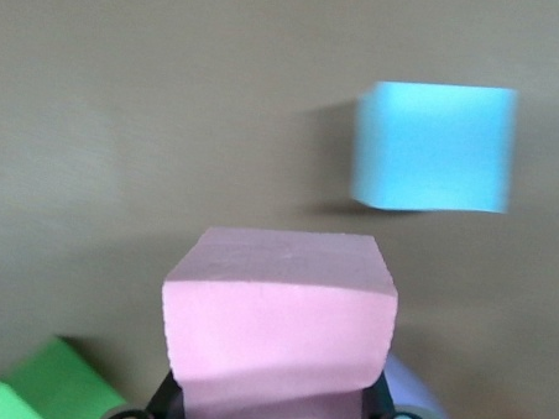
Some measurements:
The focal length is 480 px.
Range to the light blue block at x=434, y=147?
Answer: 22.6 centimetres
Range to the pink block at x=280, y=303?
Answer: 12.6 centimetres
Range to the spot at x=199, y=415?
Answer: 13.7 centimetres
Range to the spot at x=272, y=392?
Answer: 13.4 centimetres
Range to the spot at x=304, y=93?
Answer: 28.1 centimetres
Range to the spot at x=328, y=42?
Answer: 27.8 centimetres
